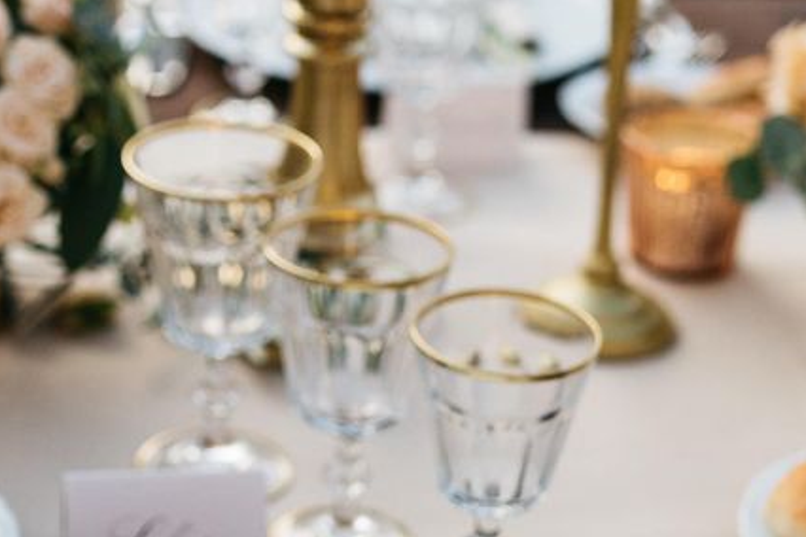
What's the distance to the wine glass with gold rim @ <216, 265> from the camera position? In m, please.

Maybe 1.190m.

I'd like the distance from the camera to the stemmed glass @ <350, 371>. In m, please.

Estimated at 1.153m.

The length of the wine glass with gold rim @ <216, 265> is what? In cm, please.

Looks like 14.7cm.

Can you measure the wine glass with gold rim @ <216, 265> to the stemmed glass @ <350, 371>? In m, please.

That's roughly 0.080m.

